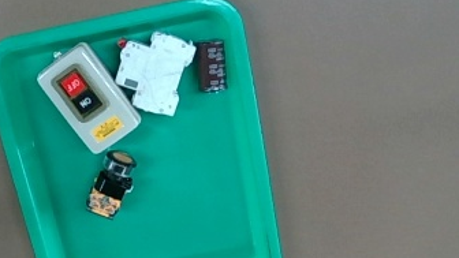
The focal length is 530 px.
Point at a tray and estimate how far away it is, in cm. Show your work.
Position in the image: (193, 239)
Edges: (15, 189), (261, 138)
Span in the image = √((261 - 15)² + (189 - 138)²) = 251 px
Physical span ≈ 26.6 cm
Depth = focal length · physical span / span in the image = 530 · 26.6 / 251 = 56.2 cm
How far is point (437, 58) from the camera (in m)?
0.56
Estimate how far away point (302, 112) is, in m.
0.57
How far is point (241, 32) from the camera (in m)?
0.53
